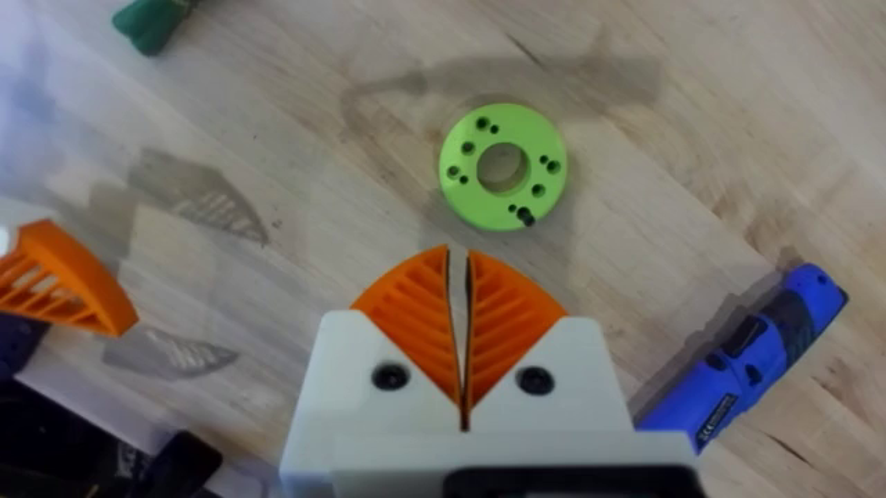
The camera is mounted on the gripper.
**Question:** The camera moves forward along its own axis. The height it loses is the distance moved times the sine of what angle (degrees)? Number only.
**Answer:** 71

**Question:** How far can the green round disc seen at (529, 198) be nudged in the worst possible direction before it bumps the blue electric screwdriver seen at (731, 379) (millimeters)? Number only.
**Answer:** 177

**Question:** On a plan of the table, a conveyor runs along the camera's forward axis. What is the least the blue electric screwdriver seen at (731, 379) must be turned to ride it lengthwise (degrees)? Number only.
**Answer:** 43

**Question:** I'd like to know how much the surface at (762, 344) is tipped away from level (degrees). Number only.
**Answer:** 23

